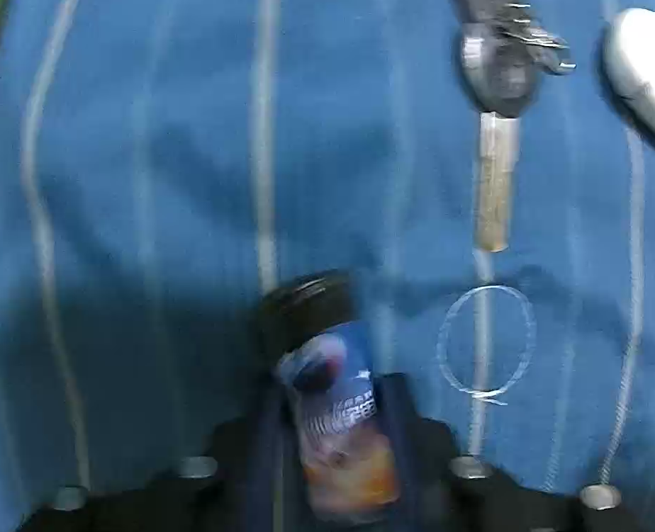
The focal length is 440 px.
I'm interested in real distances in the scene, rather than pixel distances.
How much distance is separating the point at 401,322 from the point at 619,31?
0.456ft

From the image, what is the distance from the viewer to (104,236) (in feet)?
0.385

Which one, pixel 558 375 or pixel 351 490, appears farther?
pixel 558 375

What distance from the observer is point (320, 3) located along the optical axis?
11.9 centimetres

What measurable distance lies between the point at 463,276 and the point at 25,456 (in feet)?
0.540

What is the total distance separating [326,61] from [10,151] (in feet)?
0.351

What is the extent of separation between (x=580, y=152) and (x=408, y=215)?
71 millimetres

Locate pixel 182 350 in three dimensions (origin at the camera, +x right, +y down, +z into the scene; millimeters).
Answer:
(-43, 25, 121)

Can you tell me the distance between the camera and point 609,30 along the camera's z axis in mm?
130

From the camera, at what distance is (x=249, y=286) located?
0.403ft

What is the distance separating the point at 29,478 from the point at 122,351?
0.071m

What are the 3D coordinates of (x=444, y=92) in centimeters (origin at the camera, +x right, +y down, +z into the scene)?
(3.6, -5.4, 12.5)

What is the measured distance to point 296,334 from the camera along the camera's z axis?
0.117 meters

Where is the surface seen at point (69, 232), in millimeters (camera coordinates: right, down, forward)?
(-79, -10, 116)

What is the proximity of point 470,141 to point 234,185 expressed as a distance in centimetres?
7.3

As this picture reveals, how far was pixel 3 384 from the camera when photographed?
0.115 meters

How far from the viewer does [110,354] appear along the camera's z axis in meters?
0.119

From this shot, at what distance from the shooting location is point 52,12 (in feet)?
0.359

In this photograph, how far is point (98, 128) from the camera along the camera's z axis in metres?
0.115

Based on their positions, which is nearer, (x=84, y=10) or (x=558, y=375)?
(x=84, y=10)
